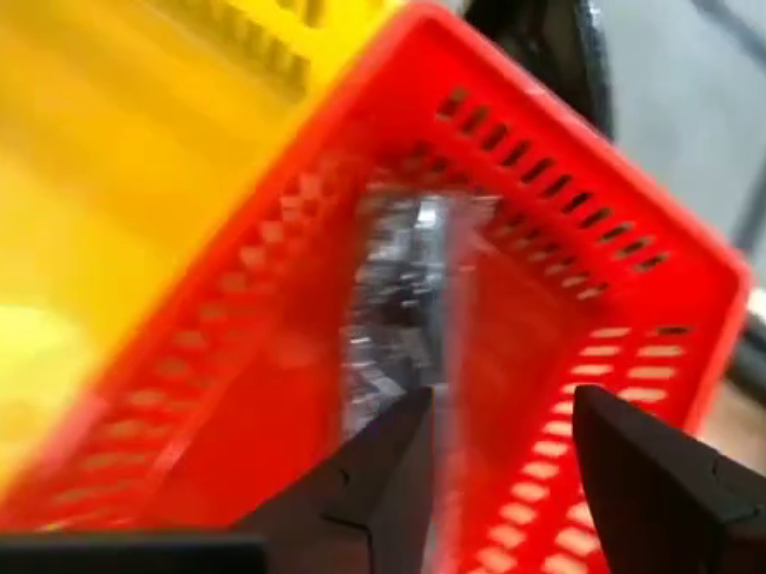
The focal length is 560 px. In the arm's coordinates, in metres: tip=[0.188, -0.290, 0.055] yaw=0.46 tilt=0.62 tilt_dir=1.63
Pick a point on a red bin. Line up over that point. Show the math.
Red bin: at (621, 259)
Where the gripper would land: (443, 412)
Offset right in the image: about 0.046 m
Offset up in the image: about 0.043 m
Image right, in the arm's axes = (cos(yaw), sin(yaw)) = (cos(0.46), sin(0.46)) = (0.896, 0.444)
Image up, in the arm's axes = (-sin(yaw), cos(yaw)) = (-0.444, 0.896)
Move = offset right * image right + offset up * image up = 0.046 * (0.896, 0.444) + 0.043 * (-0.444, 0.896) = (0.022, 0.059) m
Goal = tip + move = (0.188, -0.290) + (0.022, 0.059) = (0.210, -0.231) m
Distance to move = sqrt(0.022^2 + 0.059^2) = 0.063 m
Lined up before the move (within 0.02 m)? 0.063 >= 0.02, so no
